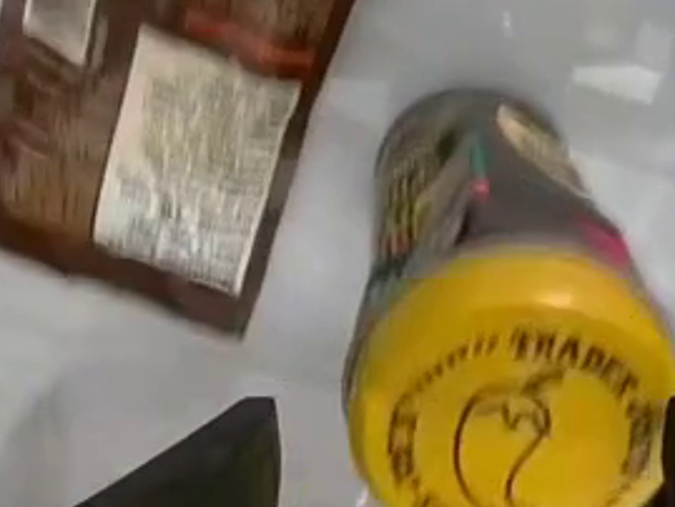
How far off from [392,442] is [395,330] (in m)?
0.016

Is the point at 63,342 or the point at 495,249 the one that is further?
the point at 63,342

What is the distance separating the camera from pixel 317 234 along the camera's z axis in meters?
0.220

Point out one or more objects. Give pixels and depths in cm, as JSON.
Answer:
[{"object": "yellow-lidded jar", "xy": [513, 420], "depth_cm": 10.7}, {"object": "brown packet", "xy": [176, 89], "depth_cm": 19.5}]

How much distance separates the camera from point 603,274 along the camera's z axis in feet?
0.343

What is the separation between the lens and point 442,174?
150 mm

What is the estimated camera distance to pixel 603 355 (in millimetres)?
103

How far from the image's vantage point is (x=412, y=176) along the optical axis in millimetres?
165

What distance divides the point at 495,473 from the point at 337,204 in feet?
0.382

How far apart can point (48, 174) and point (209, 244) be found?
0.142 ft

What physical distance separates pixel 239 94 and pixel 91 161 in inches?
1.72

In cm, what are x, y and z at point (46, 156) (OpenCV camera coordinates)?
(-7.2, -2.4, 21.1)

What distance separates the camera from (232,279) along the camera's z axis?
0.225 m

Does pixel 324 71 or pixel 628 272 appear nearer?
pixel 628 272

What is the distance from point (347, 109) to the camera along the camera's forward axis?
0.205m

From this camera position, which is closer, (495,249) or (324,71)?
(495,249)

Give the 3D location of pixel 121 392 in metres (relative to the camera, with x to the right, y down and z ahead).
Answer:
(-0.064, 0.042, 0.250)

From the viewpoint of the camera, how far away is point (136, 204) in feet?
0.701
